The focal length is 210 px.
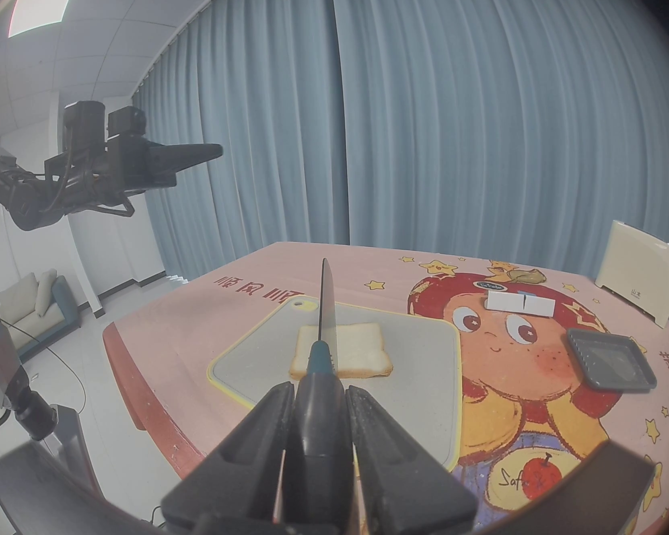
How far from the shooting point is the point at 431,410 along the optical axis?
14.7 centimetres

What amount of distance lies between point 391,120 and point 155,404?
1161mm

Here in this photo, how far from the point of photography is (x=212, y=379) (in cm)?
18.6

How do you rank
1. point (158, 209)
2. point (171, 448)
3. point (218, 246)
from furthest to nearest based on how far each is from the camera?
point (158, 209), point (218, 246), point (171, 448)

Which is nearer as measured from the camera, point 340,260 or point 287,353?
point 287,353

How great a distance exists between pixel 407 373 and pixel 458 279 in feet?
0.879

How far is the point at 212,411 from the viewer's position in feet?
0.494

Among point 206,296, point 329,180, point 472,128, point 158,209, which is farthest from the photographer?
point 158,209

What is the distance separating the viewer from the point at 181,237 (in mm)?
2064

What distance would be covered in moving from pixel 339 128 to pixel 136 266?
327.4cm

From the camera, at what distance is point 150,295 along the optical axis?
212.2cm

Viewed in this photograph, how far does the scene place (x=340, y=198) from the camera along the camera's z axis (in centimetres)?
109.2

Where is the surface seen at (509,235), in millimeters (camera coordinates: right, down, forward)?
(807, -158, 802)

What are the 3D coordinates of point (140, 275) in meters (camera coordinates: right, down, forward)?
(-2.877, 0.083, 2.366)

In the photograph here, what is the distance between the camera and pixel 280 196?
50.04 inches

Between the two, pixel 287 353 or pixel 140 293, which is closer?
pixel 287 353

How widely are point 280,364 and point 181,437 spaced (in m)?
0.124

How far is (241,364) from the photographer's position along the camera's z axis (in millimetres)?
207

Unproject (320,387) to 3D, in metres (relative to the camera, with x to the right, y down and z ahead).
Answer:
(-0.005, 0.047, 0.074)

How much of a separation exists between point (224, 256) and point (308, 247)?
1.501 m

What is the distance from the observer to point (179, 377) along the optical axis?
0.185 metres

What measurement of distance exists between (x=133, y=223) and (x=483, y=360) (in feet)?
12.035

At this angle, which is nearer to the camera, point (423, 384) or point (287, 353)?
point (423, 384)
